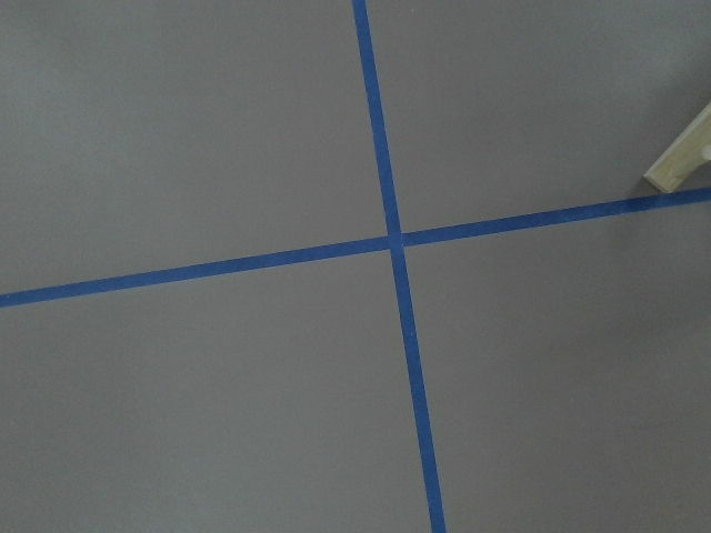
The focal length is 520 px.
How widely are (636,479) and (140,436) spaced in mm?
387

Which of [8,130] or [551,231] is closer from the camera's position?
[551,231]

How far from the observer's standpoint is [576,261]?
0.40 metres

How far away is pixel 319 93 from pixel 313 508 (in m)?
0.33

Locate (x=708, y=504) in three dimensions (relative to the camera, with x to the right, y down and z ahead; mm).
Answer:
(261, 175, 379)

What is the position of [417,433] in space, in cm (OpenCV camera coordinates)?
(4.8, 12.8, 40.0)

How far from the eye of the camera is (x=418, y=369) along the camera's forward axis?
0.40 metres

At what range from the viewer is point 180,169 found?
433 mm

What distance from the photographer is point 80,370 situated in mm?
425

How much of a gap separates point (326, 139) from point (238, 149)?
7.4 cm

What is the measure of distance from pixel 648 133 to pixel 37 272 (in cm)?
50.7

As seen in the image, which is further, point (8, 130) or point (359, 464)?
point (8, 130)

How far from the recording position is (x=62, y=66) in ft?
1.46

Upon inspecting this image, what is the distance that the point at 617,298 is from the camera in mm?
394

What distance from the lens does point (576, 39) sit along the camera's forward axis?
40.3cm

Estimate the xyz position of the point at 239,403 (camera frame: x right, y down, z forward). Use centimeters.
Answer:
(-9.3, 10.8, 41.4)

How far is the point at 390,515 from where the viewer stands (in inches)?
15.69

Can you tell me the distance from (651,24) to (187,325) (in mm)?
439

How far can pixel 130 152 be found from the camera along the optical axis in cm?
43.7

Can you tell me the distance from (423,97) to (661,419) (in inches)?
12.12
